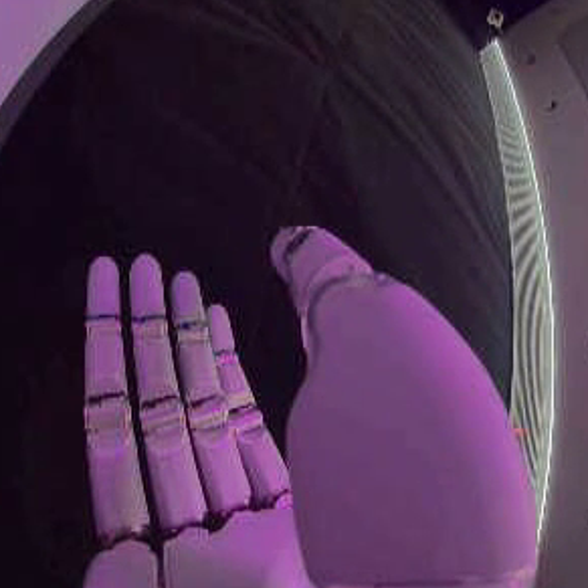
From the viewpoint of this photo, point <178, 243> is 49.9 cm away.
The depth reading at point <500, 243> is 115.8 cm.
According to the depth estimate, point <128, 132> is 48.3 cm from the camera.
